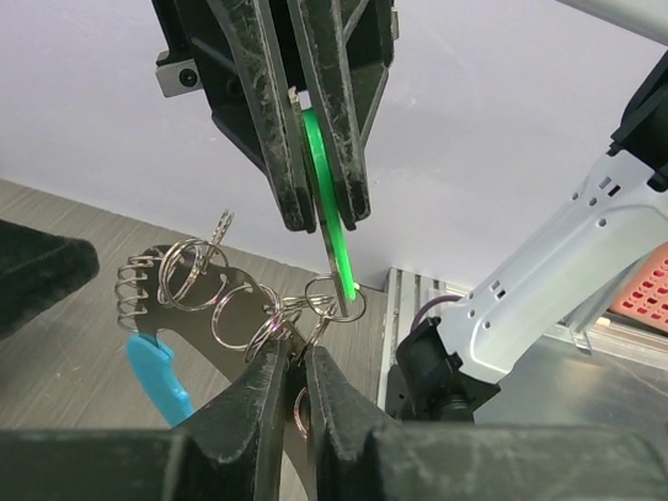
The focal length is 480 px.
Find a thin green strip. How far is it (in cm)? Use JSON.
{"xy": [313, 124], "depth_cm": 9.4}
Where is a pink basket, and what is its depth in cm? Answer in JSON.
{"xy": [657, 299], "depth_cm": 73.7}
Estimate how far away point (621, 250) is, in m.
0.33
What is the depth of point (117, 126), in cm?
70.0
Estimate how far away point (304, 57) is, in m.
0.09
